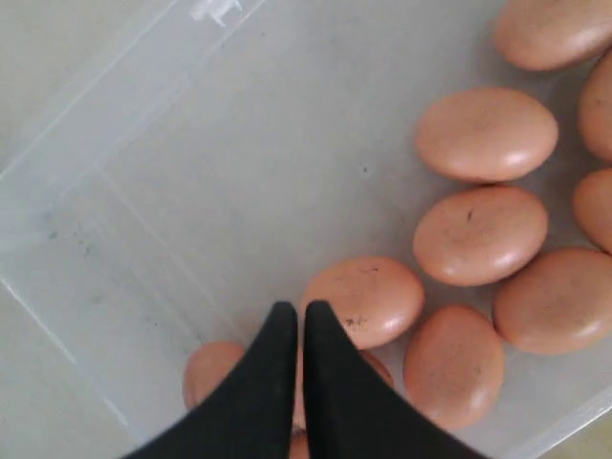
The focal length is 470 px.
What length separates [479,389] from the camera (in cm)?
20.2

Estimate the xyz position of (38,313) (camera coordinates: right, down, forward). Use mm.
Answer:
(-160, 62, 286)

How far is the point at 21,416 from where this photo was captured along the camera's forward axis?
0.291 metres

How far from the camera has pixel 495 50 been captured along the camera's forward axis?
0.774ft

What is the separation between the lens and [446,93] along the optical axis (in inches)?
9.51

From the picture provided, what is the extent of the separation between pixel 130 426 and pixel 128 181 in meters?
0.143

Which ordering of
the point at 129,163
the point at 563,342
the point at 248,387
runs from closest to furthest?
the point at 248,387 → the point at 563,342 → the point at 129,163

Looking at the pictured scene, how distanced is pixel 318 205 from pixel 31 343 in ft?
0.640

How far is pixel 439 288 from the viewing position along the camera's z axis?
24.3cm

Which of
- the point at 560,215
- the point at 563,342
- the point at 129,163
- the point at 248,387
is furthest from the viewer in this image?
the point at 129,163

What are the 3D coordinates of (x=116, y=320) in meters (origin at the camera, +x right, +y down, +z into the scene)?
(-0.110, 0.064, 0.278)

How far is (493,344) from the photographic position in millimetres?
206

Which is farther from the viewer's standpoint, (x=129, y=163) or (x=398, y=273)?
(x=129, y=163)

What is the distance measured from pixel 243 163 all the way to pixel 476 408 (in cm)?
16.5

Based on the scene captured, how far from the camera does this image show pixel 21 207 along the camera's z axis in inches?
11.17

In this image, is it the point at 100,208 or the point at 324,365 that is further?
the point at 100,208

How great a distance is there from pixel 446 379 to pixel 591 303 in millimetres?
66

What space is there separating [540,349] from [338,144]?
0.442 feet

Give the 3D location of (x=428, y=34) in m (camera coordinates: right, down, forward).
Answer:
(0.063, -0.090, 0.242)

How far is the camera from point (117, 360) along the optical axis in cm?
27.8

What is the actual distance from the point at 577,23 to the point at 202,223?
201 mm

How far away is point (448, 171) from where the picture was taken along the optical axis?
20.9 cm

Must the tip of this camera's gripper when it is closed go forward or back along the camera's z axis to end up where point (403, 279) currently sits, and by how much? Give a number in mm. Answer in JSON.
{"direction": "forward", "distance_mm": 94}

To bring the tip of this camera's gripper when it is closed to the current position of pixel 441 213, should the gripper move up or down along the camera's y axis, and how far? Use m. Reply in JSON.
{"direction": "up", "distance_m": 0.031}

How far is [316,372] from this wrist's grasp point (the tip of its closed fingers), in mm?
30

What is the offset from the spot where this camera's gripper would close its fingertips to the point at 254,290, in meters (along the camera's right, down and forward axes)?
(-0.027, 0.012, 0.143)

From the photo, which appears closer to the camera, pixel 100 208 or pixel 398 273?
pixel 398 273
